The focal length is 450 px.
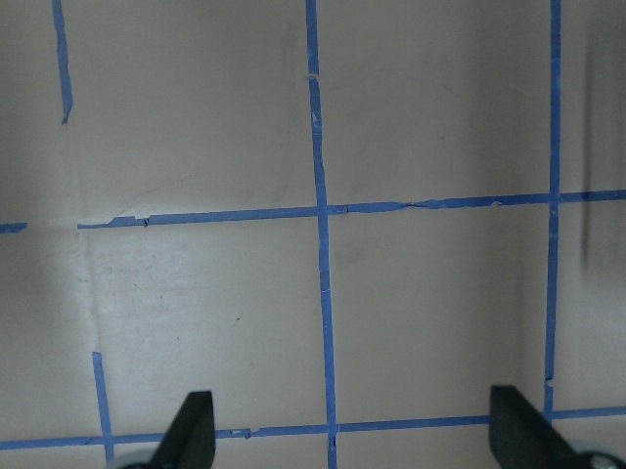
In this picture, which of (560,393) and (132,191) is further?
(560,393)

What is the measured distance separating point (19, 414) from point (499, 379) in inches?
20.51

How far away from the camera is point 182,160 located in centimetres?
44.9

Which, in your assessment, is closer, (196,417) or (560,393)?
(196,417)

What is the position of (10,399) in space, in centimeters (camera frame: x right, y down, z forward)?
(-33.3, 18.1, 48.3)

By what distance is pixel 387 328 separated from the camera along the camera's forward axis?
1.565 feet

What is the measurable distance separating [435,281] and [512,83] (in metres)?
0.211

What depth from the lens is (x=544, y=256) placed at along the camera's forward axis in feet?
1.533

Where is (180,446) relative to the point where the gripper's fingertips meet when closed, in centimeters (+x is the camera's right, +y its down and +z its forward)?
(-4.5, -0.7, -4.7)

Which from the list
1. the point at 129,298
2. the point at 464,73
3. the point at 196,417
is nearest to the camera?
the point at 196,417

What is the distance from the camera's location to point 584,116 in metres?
0.447

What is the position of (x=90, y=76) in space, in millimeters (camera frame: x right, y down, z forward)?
(-221, -150, 436)

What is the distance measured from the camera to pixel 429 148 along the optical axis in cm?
45.0

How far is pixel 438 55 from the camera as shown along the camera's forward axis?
437 millimetres

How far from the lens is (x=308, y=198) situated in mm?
456

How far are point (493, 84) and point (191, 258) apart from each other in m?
0.348

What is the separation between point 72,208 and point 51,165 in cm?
4.7

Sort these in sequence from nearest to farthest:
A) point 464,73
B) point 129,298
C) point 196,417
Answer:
point 196,417 < point 464,73 < point 129,298

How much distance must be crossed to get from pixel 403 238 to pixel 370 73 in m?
0.167

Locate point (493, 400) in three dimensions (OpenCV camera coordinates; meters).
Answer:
(0.055, 0.053, 0.142)

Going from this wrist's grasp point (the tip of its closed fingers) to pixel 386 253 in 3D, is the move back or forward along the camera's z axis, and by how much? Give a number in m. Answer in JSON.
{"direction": "forward", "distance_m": 0.306}

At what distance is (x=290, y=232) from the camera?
0.461 meters

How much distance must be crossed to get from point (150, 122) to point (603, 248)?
18.79 inches

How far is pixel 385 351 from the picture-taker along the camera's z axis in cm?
48.0

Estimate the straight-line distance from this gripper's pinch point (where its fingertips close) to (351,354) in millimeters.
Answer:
329

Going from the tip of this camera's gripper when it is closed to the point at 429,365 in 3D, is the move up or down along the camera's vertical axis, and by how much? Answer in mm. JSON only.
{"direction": "down", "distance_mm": 84}

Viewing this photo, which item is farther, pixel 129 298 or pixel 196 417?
pixel 129 298
